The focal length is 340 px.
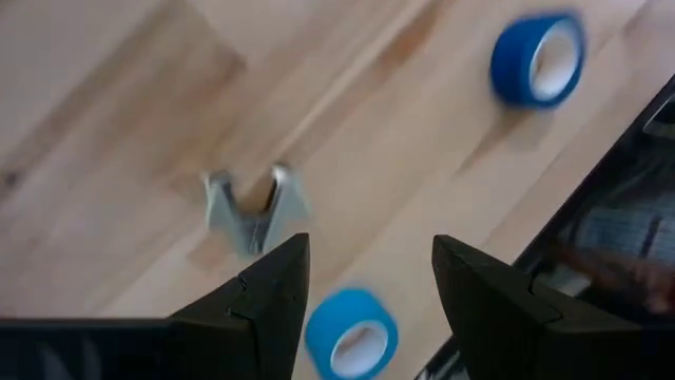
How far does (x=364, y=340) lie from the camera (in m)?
0.23

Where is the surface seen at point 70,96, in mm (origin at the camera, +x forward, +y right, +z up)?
(143, -114, 41)

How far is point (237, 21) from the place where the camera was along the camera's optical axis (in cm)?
16.1

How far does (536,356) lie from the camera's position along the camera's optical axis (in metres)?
0.06

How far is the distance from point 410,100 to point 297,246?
152 mm

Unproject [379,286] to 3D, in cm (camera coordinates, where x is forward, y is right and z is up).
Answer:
(25.4, 2.9, -6.9)

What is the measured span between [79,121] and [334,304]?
0.575 ft

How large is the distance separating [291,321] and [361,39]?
0.521 ft

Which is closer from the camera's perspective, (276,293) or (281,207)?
(276,293)

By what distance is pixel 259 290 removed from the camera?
0.221 feet

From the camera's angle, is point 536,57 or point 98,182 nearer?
point 98,182

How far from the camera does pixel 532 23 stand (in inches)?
8.63

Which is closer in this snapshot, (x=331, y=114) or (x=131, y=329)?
(x=131, y=329)

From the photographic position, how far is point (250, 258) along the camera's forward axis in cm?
20.2

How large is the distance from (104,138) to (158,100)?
29 mm

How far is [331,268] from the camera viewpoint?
230 mm

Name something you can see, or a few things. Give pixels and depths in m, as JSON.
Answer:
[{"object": "silver stapler remover", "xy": [254, 232], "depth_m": 0.182}]

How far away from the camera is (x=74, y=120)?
14.6 centimetres
